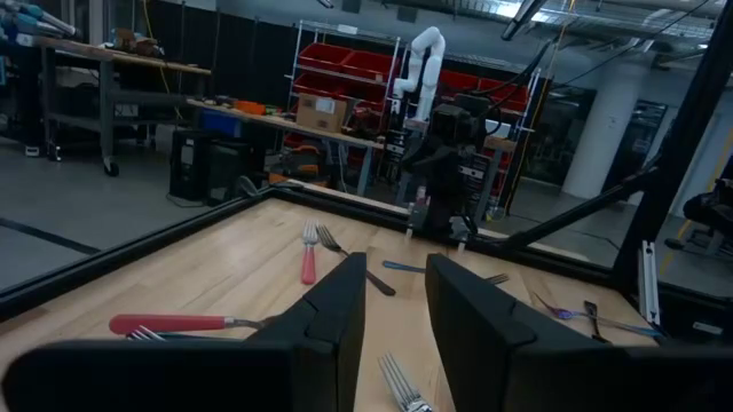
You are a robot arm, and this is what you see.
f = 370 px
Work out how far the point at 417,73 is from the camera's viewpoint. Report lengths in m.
Estimated at 2.576 m.
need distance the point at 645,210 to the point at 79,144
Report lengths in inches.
The distance is about 166.7 in.
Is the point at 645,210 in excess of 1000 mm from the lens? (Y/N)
N
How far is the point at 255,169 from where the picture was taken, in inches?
Estimated at 121.9 in.
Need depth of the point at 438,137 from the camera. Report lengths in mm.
It's 602 mm away.
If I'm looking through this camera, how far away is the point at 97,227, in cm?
Around 229.2 cm.
